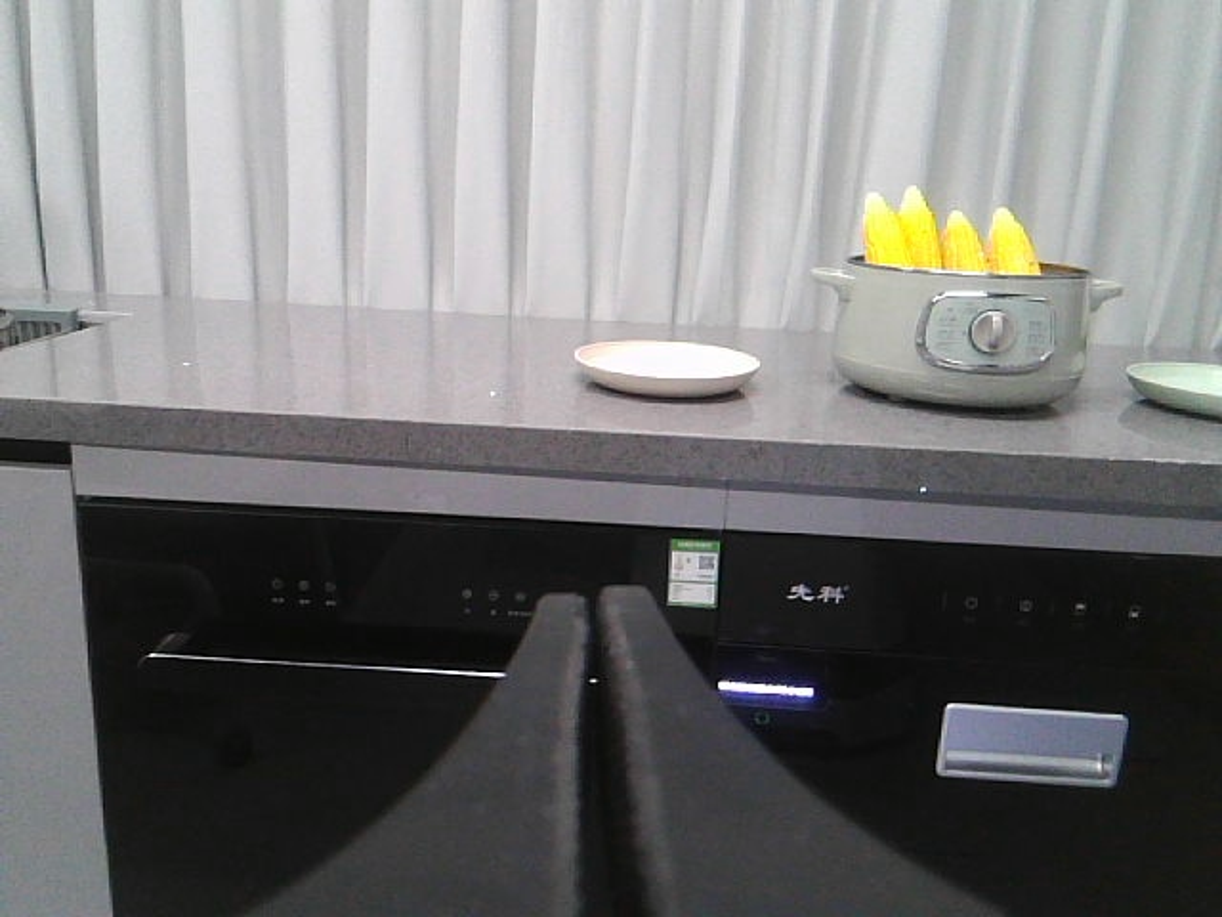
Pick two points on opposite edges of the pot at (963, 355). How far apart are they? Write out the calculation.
Real size ≈ 12.4 cm
Endpoints: (962, 403), (967, 272)
Apparent size = √((967 − 962)² + (403 − 272)²) = 131 px
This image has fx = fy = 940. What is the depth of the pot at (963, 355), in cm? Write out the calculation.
Depth = focal length × real size ÷ apparent size = 940 × 12.4 ÷ 131 = 89.0 cm
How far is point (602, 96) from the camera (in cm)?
137.6
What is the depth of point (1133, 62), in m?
1.304
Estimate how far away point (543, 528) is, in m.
0.852
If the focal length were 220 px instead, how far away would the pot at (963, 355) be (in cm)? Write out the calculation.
Depth = focal length × real size ÷ apparent size = 220 × 12.4 ÷ 131 = 20.8 cm
